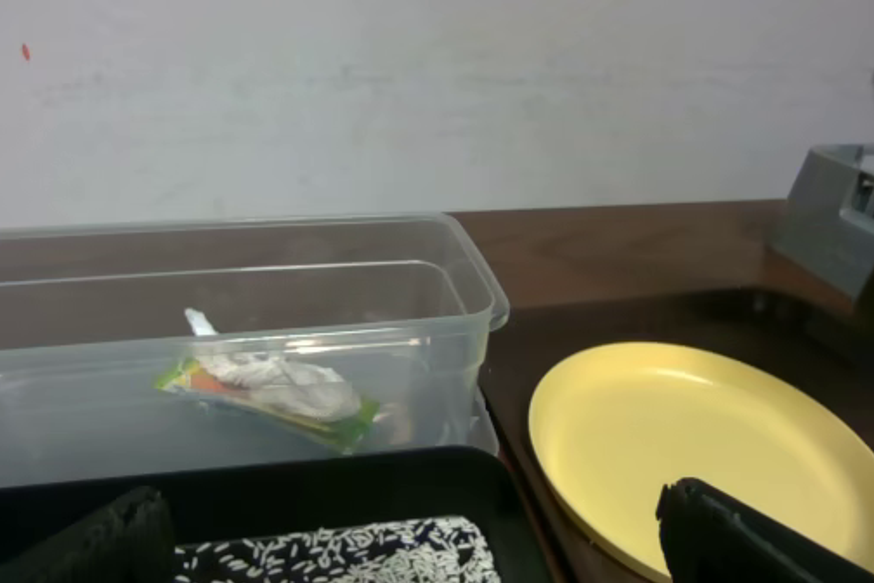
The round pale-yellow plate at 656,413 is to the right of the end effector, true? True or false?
true

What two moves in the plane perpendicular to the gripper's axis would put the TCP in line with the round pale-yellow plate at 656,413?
Go 0.152m to the right and 0.137m down.

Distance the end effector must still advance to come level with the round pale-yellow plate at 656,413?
Looks like 0.216m.

